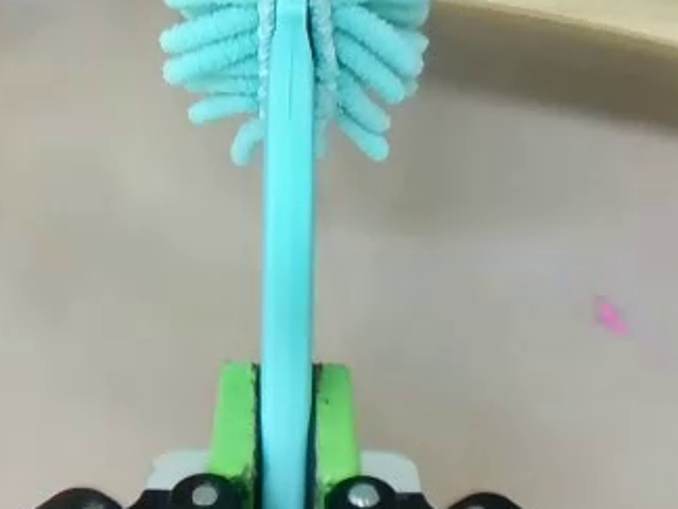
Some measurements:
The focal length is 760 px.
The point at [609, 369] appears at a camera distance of 433 millimeters.
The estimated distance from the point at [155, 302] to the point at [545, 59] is 295 millimeters.
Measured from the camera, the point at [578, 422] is 432 millimeters away.
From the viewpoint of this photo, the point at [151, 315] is 483 millimeters away.
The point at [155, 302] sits 483 millimeters from the camera.
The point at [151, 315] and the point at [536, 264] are 246 millimeters apart.
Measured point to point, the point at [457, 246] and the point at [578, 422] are 130 millimeters apart.
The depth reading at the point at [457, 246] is 455 millimeters.
